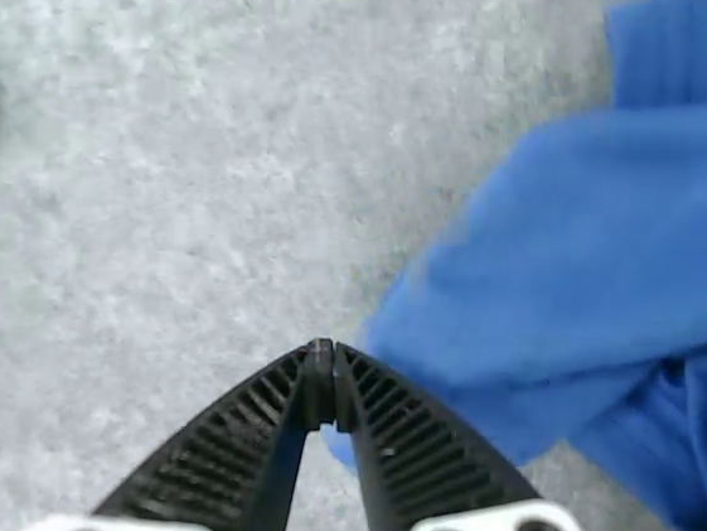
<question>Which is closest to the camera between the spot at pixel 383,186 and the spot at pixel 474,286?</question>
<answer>The spot at pixel 474,286.</answer>
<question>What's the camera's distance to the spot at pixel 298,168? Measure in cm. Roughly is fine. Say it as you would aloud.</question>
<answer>Sixteen centimetres.</answer>
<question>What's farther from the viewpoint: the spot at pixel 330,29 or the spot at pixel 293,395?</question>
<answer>The spot at pixel 330,29.</answer>
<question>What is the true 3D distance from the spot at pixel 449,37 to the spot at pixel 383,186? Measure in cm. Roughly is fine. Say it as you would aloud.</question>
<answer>Four centimetres.</answer>
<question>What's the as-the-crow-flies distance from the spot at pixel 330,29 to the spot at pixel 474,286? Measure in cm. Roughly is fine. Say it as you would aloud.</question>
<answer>Eight centimetres.</answer>
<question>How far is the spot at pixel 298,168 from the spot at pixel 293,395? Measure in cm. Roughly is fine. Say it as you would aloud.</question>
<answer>Seven centimetres.</answer>
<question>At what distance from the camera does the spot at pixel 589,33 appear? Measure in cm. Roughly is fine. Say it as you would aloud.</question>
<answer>Fourteen centimetres.</answer>
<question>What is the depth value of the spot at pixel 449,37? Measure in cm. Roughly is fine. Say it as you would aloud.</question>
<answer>Fifteen centimetres.</answer>
